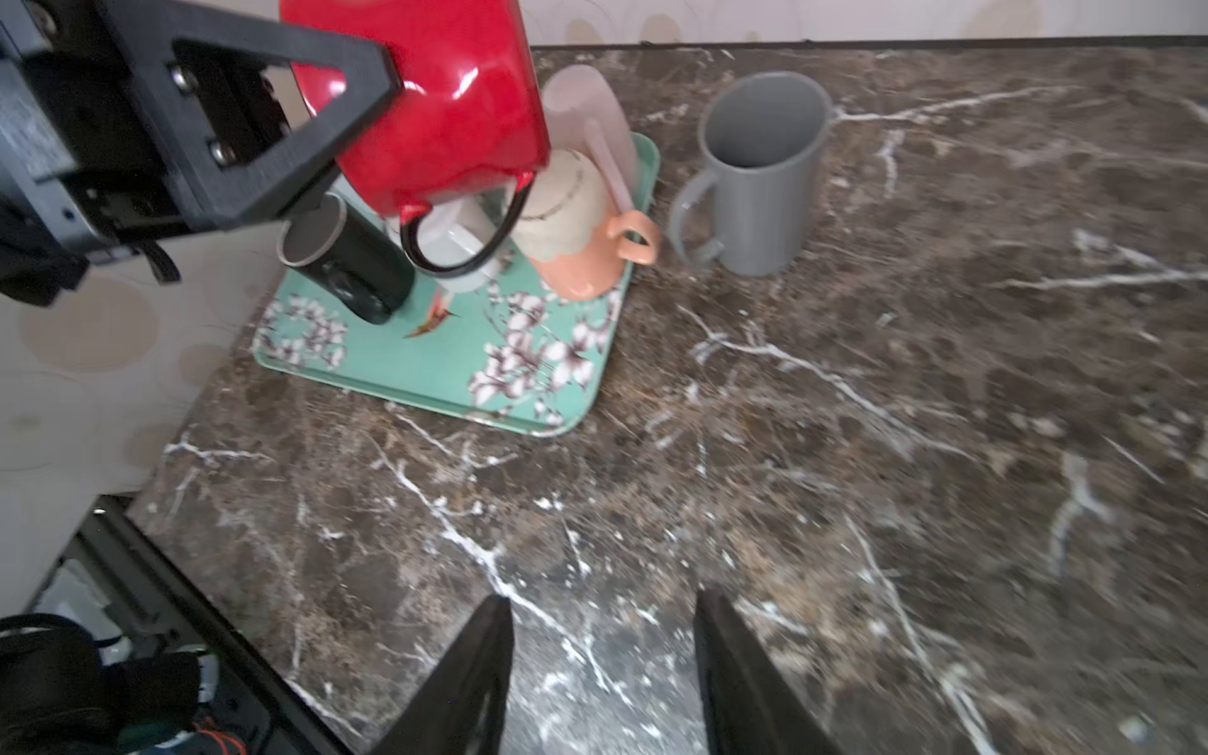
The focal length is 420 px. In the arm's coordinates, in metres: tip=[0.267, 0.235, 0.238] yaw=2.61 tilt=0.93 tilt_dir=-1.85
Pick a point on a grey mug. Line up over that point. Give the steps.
Grey mug: pixel (761, 132)
Where the gripper would land: (703, 587)
Offset right in the picture ≈ 0.081 m
Offset up in the picture ≈ 0.285 m
Picture right, in the arm's axes = (cos(yaw), sin(yaw)) = (cos(2.61), sin(2.61)) = (-0.862, 0.507)
Picture up, in the arm's axes = (-sin(yaw), cos(yaw)) = (-0.507, -0.862)
Move = offset right × picture right + offset up × picture up = 0.081 × (-0.862, 0.507) + 0.285 × (-0.507, -0.862) = (-0.214, -0.205) m
Goal = tip + move = (0.267, 0.235) + (-0.214, -0.205) = (0.053, 0.030) m
Length of the move = √((-0.214)² + (-0.205)²) = 0.296 m
Lined up to begin with (within 0.02 m)? 0.296 ≥ 0.02, so no
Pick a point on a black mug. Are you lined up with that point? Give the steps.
Black mug: pixel (333, 245)
Where the gripper would land: (703, 587)
Offset right in the picture ≈ -0.295 m
Offset up in the picture ≈ 0.269 m
Picture right, in the arm's axes = (cos(yaw), sin(yaw)) = (cos(2.61), sin(2.61)) = (-0.862, 0.507)
Picture up, in the arm's axes = (-sin(yaw), cos(yaw)) = (-0.507, -0.862)
Move = offset right × picture right + offset up × picture up = -0.295 × (-0.862, 0.507) + 0.269 × (-0.507, -0.862) = (0.118, -0.381) m
Goal = tip + move = (0.267, 0.235) + (0.118, -0.381) = (0.385, -0.146) m
Length of the move = √(0.118² + (-0.381)²) = 0.399 m
Lined up (within 0.02 m)? 0.399 ≥ 0.02, so no
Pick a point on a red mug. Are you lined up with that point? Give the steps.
Red mug: pixel (459, 137)
Where the gripper would land: (703, 587)
Offset right in the picture ≈ -0.057 m
Offset up in the picture ≈ 0.160 m
Picture right, in the arm's axes = (cos(yaw), sin(yaw)) = (cos(2.61), sin(2.61)) = (-0.862, 0.507)
Picture up, in the arm's axes = (-sin(yaw), cos(yaw)) = (-0.507, -0.862)
Move = offset right × picture right + offset up × picture up = -0.057 × (-0.862, 0.507) + 0.160 × (-0.507, -0.862) = (-0.032, -0.167) m
Goal = tip + move = (0.267, 0.235) + (-0.032, -0.167) = (0.235, 0.068) m
Length of the move = √((-0.032)² + (-0.167)²) = 0.170 m
Lined up (within 0.02 m)? 0.170 ≥ 0.02, so no
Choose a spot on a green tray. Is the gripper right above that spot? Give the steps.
Green tray: pixel (505, 368)
Where the gripper would land: (703, 587)
Offset right in the picture ≈ -0.165 m
Offset up in the picture ≈ 0.176 m
Picture right, in the arm's axes = (cos(yaw), sin(yaw)) = (cos(2.61), sin(2.61)) = (-0.862, 0.507)
Picture up, in the arm's axes = (-sin(yaw), cos(yaw)) = (-0.507, -0.862)
Move = offset right × picture right + offset up × picture up = -0.165 × (-0.862, 0.507) + 0.176 × (-0.507, -0.862) = (0.053, -0.235) m
Goal = tip + move = (0.267, 0.235) + (0.053, -0.235) = (0.320, 0.000) m
Length of the move = √(0.053² + (-0.235)²) = 0.241 m
Lined up (within 0.02 m)? 0.241 ≥ 0.02, so no
